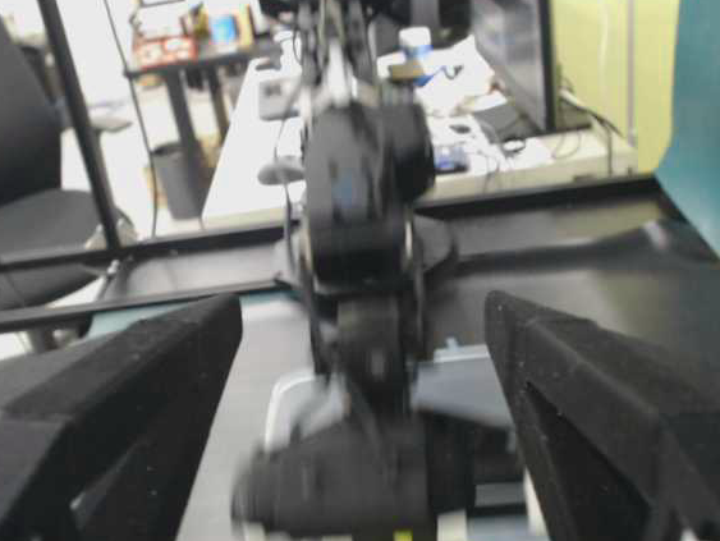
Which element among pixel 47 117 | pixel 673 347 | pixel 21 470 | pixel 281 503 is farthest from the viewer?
pixel 47 117

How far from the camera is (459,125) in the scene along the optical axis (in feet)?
4.502

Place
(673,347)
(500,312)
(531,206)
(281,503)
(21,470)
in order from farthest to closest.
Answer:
(531,206)
(673,347)
(281,503)
(500,312)
(21,470)

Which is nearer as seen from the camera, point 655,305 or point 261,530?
point 261,530

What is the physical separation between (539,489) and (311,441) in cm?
26.1

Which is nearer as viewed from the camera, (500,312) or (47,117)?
(500,312)

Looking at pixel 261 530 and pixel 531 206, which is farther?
pixel 531 206

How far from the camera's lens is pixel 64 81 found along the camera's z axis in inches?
33.78

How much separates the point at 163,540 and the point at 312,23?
1.299 ft

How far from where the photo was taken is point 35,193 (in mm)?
1765

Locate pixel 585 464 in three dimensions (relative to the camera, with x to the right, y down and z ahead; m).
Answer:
(0.033, 0.029, 0.123)

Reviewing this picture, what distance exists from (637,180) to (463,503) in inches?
25.99

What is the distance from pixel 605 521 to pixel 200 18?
250.4 centimetres

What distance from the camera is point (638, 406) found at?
0.089 metres

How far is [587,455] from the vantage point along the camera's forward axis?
0.124 m

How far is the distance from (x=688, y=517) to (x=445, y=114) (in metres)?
1.407

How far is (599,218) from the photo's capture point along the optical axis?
901 mm

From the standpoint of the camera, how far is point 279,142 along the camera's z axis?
1.354 m

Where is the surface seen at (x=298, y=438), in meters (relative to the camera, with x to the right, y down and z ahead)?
(-0.029, 0.079, 0.388)

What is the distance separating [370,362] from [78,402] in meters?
0.309

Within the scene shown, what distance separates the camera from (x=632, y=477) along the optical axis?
90 mm

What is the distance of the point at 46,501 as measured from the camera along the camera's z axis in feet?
0.262

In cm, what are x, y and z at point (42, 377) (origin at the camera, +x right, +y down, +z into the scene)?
(-3.8, 1.3, 9.9)
